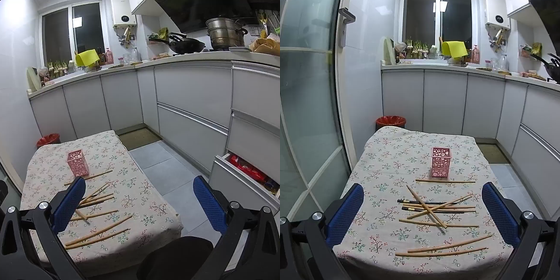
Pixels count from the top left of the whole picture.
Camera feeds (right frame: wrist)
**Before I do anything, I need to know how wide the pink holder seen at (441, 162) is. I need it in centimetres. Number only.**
6.9

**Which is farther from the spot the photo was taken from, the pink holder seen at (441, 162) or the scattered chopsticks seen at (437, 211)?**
pink holder

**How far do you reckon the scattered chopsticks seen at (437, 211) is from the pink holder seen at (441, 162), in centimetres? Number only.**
18.4

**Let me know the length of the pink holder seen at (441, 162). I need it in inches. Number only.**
5.0

